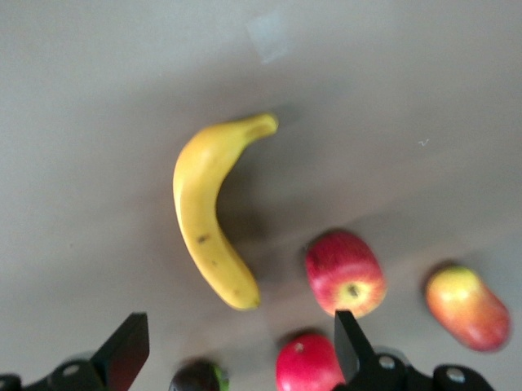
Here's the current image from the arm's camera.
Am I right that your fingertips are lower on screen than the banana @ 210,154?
yes
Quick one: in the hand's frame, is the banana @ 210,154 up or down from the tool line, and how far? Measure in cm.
up by 8.9
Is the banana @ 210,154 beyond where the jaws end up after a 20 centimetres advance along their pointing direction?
no
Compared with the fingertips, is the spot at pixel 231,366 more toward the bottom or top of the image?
bottom
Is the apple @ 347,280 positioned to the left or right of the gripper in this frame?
right
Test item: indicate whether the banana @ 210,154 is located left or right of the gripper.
left
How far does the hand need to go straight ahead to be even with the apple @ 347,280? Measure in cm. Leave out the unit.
9.3
